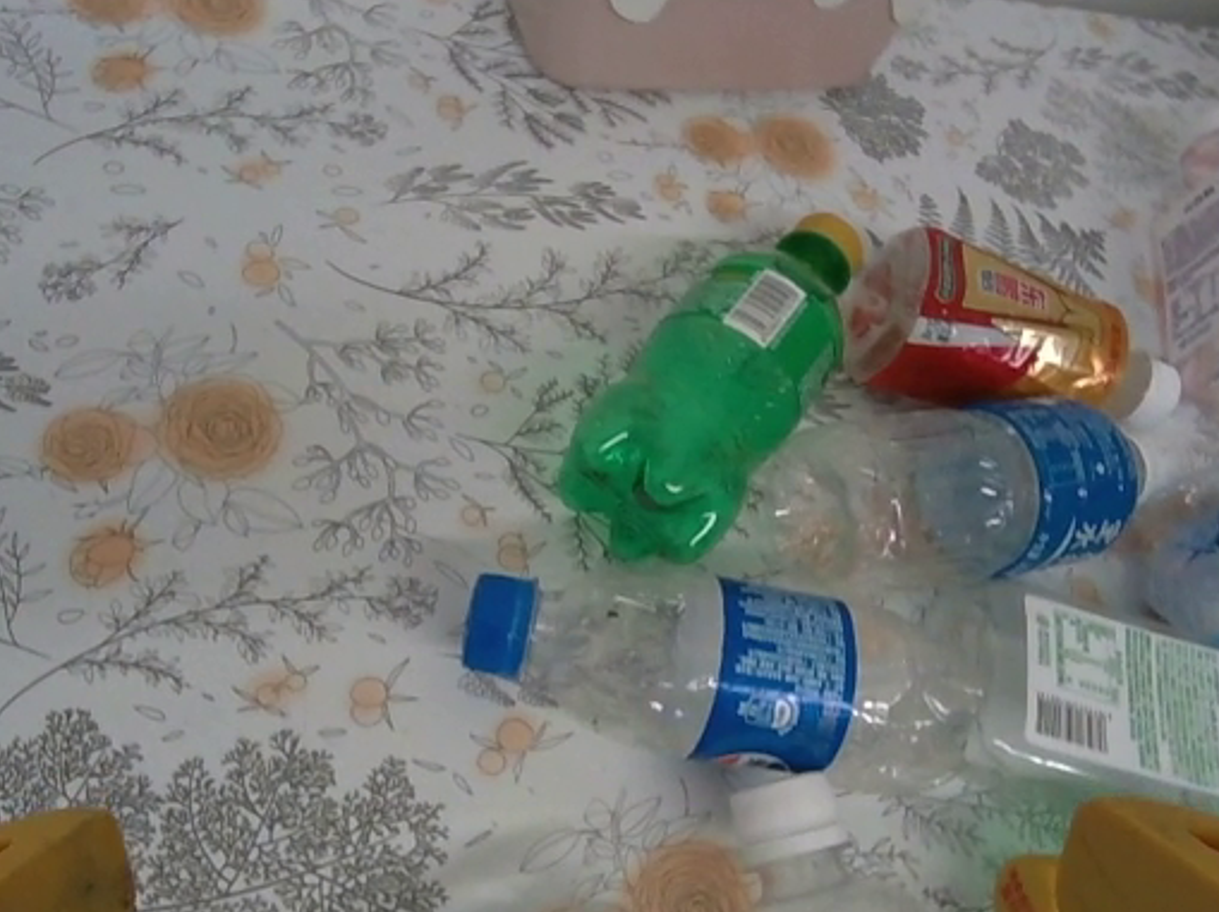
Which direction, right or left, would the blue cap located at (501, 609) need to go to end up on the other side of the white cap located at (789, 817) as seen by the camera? Right
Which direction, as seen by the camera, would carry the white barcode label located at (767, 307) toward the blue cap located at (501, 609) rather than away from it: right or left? Left
